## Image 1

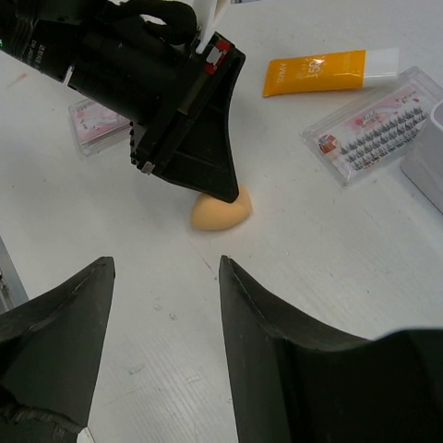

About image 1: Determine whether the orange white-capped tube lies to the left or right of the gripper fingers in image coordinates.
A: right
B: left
A
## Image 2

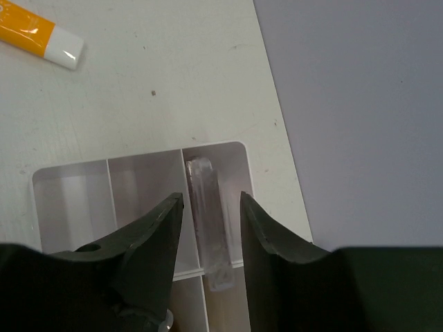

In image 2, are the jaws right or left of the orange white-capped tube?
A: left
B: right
B
